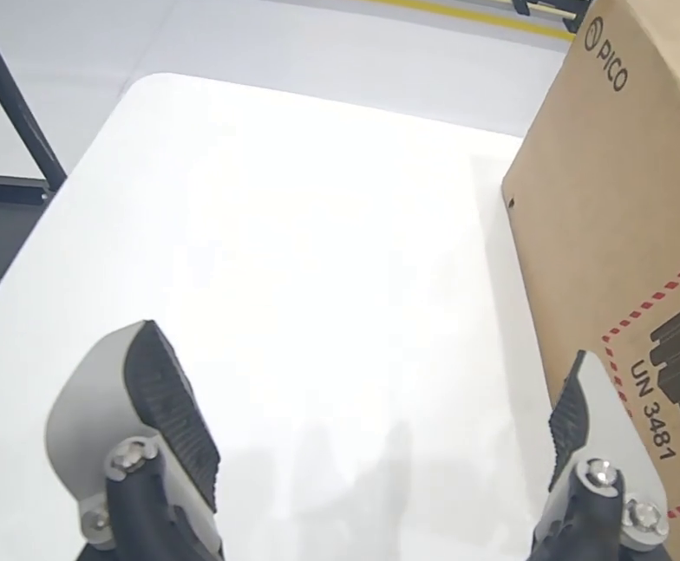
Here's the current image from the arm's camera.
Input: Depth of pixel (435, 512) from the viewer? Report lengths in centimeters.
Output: Approximately 21.2 cm.
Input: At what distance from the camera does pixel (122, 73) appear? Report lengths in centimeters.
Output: Approximately 145.8 cm.
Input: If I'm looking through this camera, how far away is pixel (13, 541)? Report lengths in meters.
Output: Approximately 0.192 m.
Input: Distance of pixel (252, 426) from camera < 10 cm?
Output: No.
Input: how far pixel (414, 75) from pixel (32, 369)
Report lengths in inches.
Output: Approximately 66.6 in.
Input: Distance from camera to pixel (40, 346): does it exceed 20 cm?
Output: Yes.
